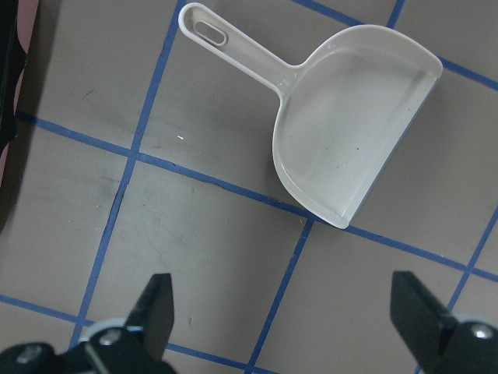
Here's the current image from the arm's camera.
1. The dustpan handle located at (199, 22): offset from the fingertips, in the hand frame?
7.3 cm to the left, 15.6 cm up and 24.2 cm forward from the fingertips.
